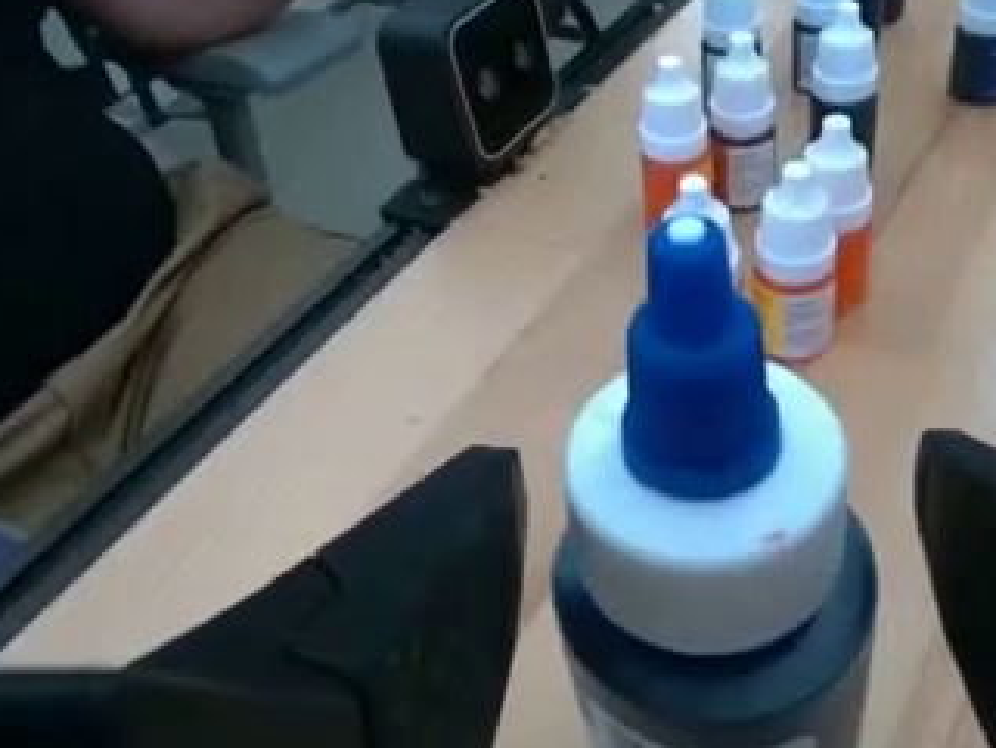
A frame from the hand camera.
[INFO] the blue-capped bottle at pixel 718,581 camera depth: 89 mm
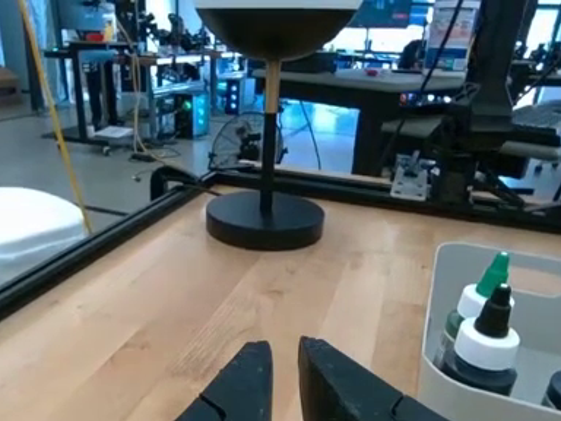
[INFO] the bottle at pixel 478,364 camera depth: 232 mm
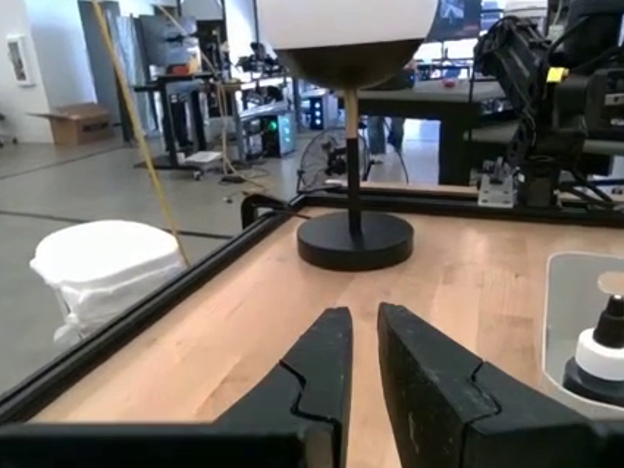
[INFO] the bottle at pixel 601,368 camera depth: 267 mm
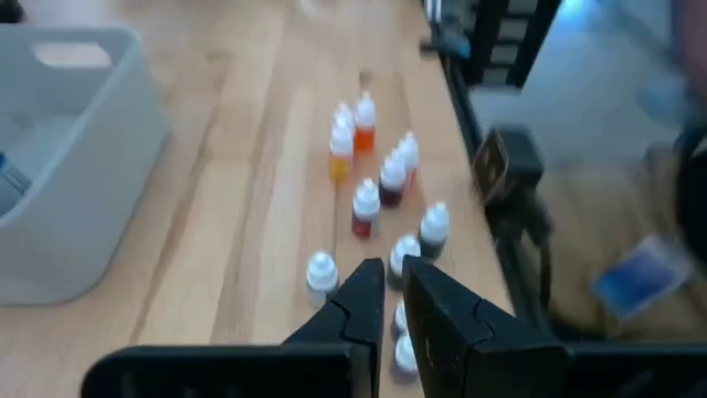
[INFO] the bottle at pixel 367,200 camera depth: 232 mm
